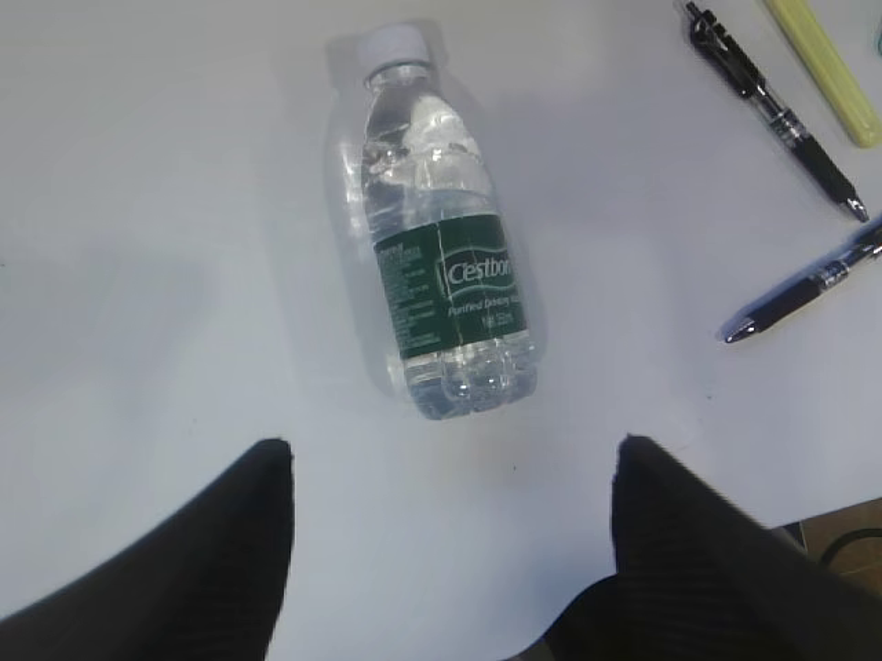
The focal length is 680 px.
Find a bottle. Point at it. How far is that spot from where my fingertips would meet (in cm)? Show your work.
Where the fingertips would meet: at (454, 486), depth ≈ 12.0 cm
Bottle: at (466, 350), depth ≈ 28.2 cm
Forward = object depth - fingertip depth = 28.2 - 12.0 = 16.2 cm
Right of the fingertips ≈ 0.8 cm
Down from the fingertips ≈ -1.4 cm
Straight-line distance = √(forward² + right² + down²) = √(16.2² + 0.8² + (-1.4)²) = 16.3 cm
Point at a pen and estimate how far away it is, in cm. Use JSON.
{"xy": [709, 35], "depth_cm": 35.2}
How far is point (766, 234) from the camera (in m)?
0.36
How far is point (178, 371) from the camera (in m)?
0.33
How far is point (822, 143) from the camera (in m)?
0.36
